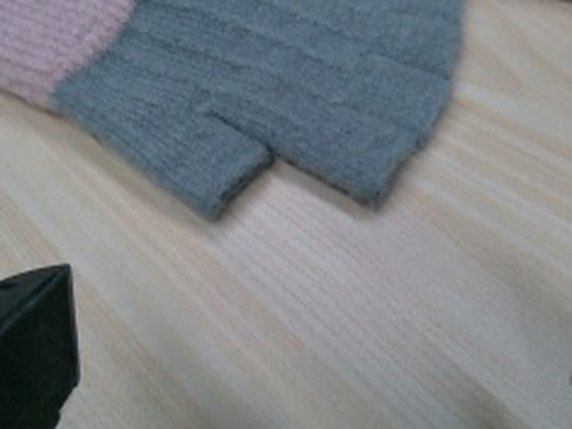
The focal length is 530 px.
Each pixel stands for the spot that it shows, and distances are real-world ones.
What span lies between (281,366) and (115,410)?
0.131 feet

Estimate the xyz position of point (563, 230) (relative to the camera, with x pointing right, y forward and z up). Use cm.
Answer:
(7.2, 13.9, -0.4)

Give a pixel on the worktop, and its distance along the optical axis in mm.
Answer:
(341, 354), 124 mm

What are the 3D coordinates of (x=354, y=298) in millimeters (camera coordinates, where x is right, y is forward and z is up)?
(17, 132, -21)

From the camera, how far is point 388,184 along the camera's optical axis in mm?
148

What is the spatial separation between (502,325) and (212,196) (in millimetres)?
80

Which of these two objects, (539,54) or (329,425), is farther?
(539,54)

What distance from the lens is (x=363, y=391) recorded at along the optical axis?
11.9 cm

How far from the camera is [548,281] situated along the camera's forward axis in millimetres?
132

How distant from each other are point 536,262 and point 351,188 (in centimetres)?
5.0

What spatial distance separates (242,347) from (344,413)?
0.093ft

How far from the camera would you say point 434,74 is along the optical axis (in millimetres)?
167

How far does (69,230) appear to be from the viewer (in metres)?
0.146

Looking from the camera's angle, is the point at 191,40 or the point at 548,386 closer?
the point at 548,386

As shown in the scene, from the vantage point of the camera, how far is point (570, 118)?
6.26 inches

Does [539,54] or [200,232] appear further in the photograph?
[539,54]

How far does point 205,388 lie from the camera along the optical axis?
0.396ft

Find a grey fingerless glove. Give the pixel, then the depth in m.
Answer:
(244, 62), 0.166 m

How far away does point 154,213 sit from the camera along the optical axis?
0.484 ft
